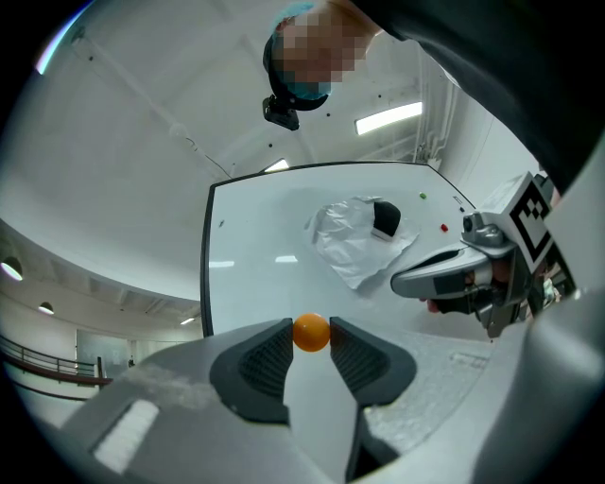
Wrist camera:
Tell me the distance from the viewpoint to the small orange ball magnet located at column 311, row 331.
0.104 m
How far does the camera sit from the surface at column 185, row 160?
1.582 m
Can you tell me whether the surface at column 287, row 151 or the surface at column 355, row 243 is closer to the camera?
The surface at column 355, row 243
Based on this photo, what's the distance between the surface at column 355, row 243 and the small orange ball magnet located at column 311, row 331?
0.245 m
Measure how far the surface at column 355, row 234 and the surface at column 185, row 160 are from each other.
2.587 m
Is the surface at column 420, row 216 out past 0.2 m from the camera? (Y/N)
Y
